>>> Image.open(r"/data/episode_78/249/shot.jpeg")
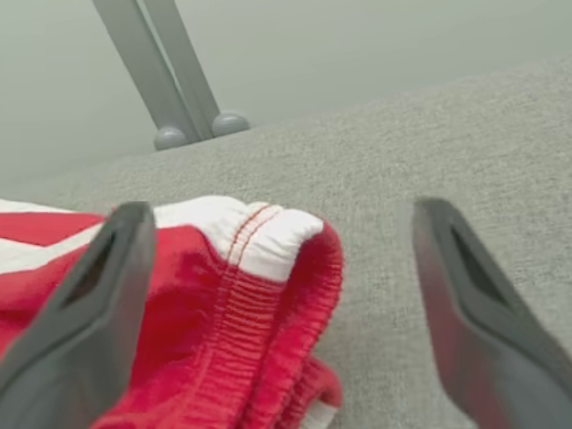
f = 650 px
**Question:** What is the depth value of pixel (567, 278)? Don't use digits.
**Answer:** Two hundred twenty millimetres

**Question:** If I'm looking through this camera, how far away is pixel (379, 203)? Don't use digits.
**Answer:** Two hundred seventy-nine millimetres

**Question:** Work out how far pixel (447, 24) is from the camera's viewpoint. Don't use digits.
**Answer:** Six hundred fourteen millimetres

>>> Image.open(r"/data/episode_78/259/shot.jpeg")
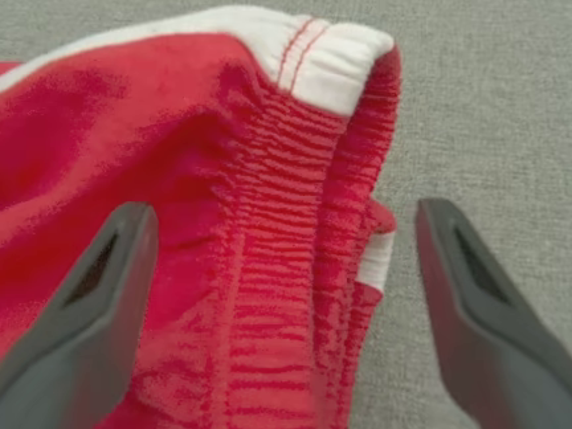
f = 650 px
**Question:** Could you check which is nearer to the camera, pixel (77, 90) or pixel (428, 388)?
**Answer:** Pixel (77, 90)

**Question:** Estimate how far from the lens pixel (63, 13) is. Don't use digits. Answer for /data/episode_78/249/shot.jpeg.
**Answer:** Six hundred thirty-seven millimetres

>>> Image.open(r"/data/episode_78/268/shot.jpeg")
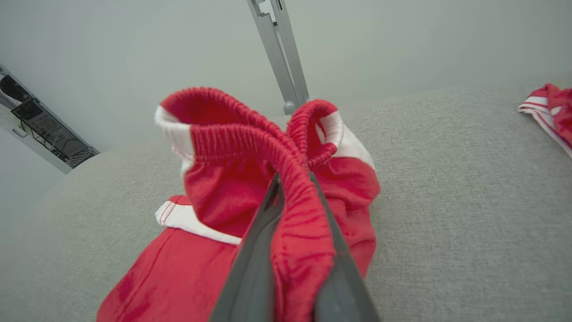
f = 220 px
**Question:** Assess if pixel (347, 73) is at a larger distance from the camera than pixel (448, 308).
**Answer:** Yes

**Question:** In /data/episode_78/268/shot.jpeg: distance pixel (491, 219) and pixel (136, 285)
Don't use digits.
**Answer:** Two hundred ninety-six millimetres

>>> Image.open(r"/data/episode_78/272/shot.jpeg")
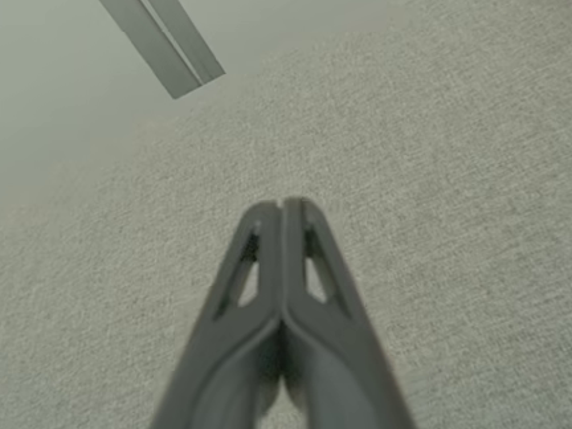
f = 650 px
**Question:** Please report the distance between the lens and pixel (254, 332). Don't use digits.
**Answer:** Seventy-nine millimetres

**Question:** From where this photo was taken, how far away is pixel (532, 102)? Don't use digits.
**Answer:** Two hundred seventy-seven millimetres

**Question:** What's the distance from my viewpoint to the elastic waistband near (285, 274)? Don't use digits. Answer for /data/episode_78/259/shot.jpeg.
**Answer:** One hundred twenty-one millimetres

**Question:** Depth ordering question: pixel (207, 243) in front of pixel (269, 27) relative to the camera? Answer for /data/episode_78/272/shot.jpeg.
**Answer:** Yes

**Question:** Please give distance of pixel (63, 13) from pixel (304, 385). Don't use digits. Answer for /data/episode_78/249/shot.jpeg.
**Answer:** Five hundred sixty-one millimetres

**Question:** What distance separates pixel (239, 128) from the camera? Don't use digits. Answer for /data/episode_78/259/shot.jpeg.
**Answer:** One hundred twenty-four millimetres

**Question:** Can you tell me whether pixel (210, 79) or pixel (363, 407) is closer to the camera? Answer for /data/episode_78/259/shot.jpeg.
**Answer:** Pixel (210, 79)

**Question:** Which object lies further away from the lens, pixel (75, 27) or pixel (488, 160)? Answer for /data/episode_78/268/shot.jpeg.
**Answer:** Pixel (75, 27)

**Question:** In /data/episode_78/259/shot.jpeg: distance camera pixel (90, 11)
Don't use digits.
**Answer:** Two hundred seventy-four millimetres

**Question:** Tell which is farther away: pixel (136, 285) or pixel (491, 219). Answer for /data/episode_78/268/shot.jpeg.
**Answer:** Pixel (136, 285)

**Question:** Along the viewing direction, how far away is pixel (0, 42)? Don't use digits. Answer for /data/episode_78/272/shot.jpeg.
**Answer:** Seven hundred sixty millimetres

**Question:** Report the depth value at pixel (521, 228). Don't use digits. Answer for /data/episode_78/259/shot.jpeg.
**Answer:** One hundred eighty-nine millimetres

